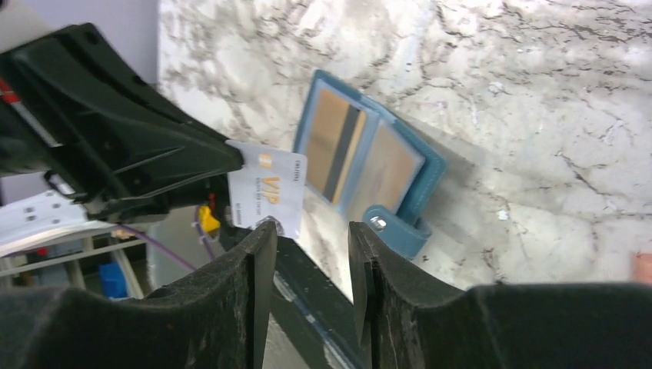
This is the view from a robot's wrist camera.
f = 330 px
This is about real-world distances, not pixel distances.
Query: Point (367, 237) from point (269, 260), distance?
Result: 3.7 cm
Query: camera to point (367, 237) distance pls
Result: 11.9 cm
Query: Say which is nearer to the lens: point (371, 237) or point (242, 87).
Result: point (371, 237)
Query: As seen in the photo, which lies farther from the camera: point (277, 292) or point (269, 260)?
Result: point (277, 292)
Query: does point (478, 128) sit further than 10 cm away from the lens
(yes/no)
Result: yes
